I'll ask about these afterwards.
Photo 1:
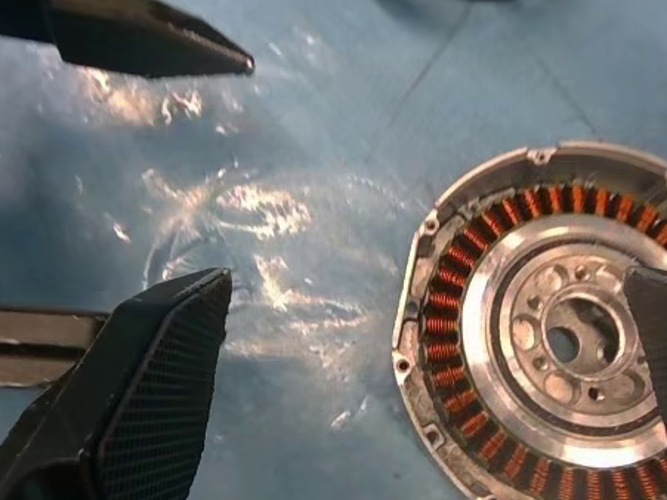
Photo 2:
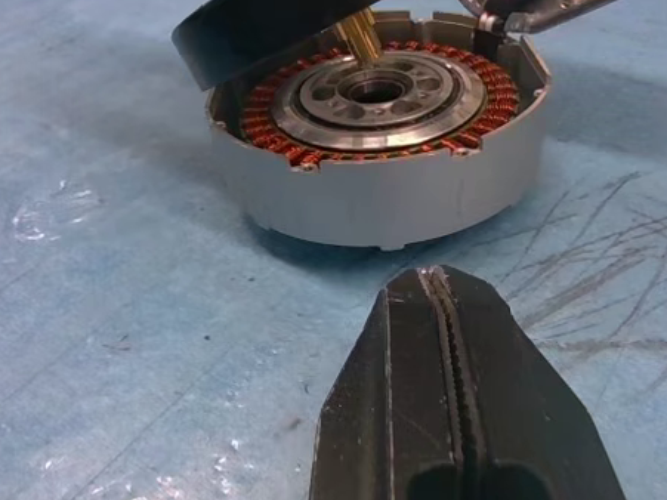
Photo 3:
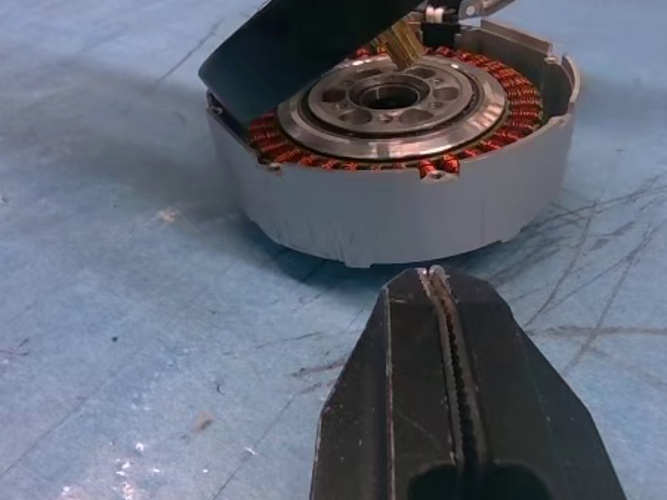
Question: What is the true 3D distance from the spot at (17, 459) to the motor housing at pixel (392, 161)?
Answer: 0.094 m

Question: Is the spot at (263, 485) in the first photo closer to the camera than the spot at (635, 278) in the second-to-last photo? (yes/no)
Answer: no

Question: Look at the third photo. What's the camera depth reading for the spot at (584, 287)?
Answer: 0.139 m

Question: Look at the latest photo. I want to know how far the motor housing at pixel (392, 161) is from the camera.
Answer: 0.124 m

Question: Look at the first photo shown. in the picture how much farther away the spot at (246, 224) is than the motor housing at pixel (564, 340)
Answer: 0.033 m

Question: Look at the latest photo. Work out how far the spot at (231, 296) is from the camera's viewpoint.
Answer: 0.145 m

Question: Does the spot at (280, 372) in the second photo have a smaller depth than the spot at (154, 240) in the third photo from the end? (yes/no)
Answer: yes

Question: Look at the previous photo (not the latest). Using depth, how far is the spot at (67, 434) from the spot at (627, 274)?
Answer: 0.135 m

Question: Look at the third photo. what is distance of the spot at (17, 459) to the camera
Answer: 0.116 m

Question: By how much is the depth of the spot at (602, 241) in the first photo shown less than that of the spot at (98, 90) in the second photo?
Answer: 0.109 m

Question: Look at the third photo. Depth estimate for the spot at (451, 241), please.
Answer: 0.125 m

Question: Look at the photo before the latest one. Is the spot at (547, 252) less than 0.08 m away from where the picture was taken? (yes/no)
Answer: no

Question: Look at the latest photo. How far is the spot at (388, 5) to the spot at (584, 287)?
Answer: 0.085 m

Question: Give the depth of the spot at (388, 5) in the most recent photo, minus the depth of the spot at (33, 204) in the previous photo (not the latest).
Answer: -0.102 m

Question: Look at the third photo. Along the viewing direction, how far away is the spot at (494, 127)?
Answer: 0.129 m

